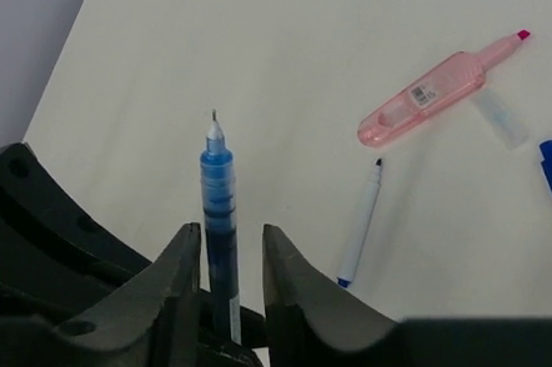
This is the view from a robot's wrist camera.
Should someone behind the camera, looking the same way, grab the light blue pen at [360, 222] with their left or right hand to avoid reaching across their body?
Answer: Right.
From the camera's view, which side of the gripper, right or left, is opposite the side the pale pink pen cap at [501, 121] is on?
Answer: Left.
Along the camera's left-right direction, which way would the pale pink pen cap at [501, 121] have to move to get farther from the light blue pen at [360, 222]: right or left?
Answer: Right.
